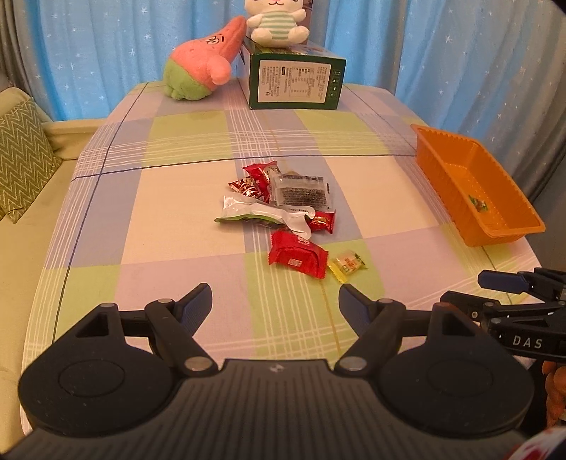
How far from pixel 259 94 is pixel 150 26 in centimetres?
58.8

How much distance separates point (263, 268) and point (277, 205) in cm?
7.6

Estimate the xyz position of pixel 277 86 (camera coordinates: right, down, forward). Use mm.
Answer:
(4, -285, 498)

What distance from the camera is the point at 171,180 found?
36.3 centimetres

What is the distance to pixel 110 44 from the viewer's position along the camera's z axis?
0.70 metres

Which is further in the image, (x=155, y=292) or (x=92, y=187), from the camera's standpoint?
(x=92, y=187)

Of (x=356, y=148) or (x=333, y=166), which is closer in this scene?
(x=333, y=166)

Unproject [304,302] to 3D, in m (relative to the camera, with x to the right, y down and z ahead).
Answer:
(0.030, 0.081, 0.263)

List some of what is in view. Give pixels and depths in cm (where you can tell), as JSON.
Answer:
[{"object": "zigzag cushion", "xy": [19, 163]}, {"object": "red packet", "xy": [297, 253], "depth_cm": 27.3}, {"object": "green box", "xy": [295, 82], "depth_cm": 50.0}, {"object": "checked tablecloth", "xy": [176, 212], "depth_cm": 32.5}, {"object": "pink plush", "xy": [203, 59], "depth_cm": 47.7}, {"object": "small yellow candy", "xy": [348, 265], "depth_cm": 28.5}]

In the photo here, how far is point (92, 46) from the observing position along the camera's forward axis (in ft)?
2.29

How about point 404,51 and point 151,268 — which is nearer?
point 151,268

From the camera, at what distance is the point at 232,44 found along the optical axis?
1.689 feet

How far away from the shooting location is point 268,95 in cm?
51.0

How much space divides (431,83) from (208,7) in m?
0.83

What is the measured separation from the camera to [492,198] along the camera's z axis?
1.345 feet

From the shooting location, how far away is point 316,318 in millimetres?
252

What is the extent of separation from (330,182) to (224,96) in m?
0.35

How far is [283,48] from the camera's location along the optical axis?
474mm
